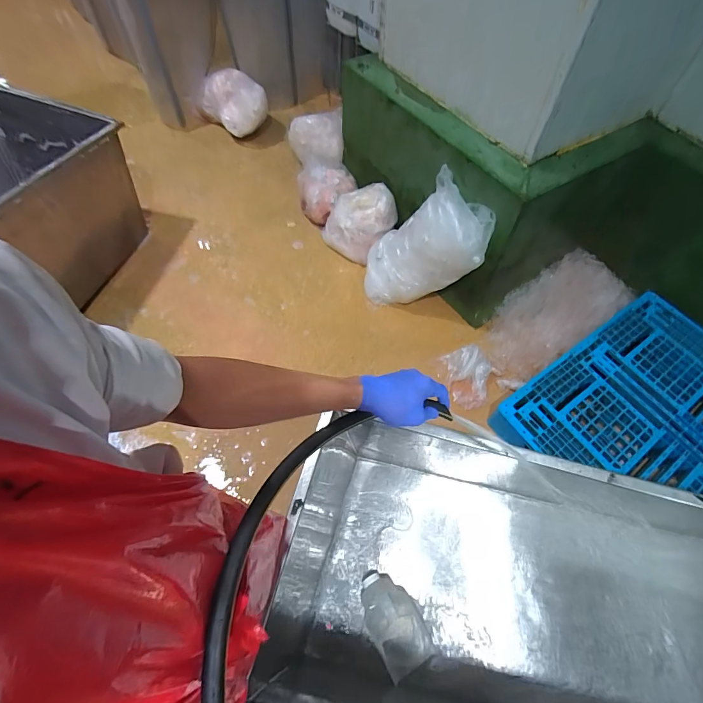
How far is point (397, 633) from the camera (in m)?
1.095
